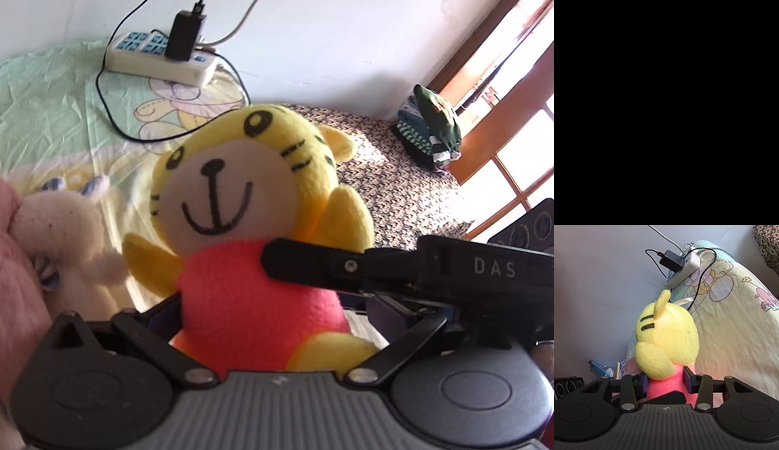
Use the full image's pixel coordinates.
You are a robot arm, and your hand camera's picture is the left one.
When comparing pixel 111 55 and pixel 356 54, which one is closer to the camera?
pixel 111 55

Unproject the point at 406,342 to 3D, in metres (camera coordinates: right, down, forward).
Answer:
(0.042, 0.038, 0.078)

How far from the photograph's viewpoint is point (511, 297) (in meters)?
0.070

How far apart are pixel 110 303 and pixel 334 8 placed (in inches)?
27.18

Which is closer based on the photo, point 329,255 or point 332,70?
point 329,255

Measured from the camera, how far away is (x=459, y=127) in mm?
799

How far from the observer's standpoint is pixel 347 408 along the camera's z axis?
5.1 cm

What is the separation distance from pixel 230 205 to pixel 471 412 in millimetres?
113

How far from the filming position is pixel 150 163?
25.1 cm

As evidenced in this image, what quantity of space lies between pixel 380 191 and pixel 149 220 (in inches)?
21.54

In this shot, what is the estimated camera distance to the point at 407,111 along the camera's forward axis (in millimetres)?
832

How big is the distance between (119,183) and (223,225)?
165 mm

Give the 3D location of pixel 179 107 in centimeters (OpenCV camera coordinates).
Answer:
(-12.2, -14.5, 30.9)

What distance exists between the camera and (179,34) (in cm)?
27.3

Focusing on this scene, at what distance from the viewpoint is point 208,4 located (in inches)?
14.90

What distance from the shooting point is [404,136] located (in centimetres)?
84.1

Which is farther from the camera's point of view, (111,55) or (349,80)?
(349,80)
